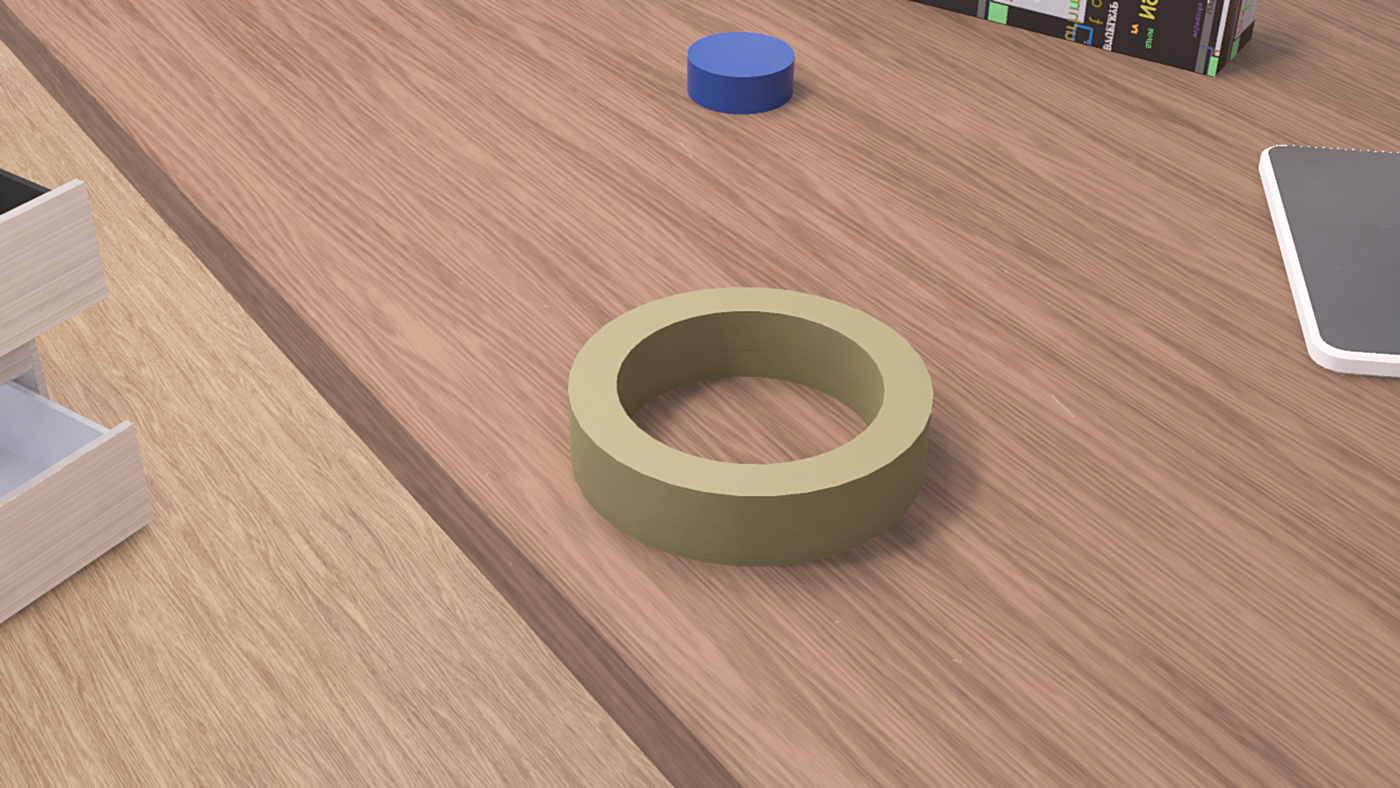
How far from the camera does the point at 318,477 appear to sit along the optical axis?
2.01 metres

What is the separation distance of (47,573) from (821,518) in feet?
5.03

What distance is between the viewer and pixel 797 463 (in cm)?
47.4

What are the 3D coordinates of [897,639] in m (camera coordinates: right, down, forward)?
(0.050, 0.063, 0.454)

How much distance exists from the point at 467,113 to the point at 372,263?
11.6 centimetres

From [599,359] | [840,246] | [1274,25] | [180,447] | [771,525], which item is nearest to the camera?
[771,525]

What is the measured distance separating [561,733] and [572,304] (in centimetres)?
117.1

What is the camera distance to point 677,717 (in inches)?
17.07

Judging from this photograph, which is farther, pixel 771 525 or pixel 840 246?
pixel 840 246

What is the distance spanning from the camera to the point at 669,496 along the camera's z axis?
469 mm

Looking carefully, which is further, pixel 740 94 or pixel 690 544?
pixel 740 94

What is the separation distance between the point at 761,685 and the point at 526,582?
0.08 metres

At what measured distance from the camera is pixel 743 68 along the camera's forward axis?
27.31 inches

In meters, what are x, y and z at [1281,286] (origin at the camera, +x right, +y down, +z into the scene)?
(0.195, -0.036, 0.596)

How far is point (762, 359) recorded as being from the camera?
545 mm

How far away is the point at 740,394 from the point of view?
542 millimetres

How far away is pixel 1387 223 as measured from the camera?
0.61 meters
